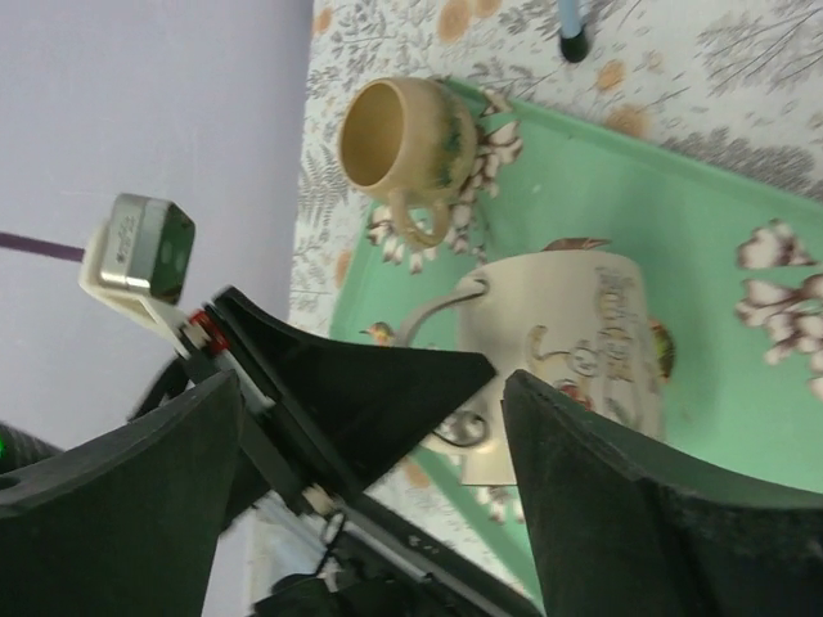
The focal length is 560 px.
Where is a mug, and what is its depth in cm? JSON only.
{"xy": [408, 122], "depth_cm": 39.4}
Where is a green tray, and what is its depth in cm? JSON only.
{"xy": [791, 382], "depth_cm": 28.9}
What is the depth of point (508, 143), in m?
0.43
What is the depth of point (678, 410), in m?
0.33
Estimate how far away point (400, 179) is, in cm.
40.9
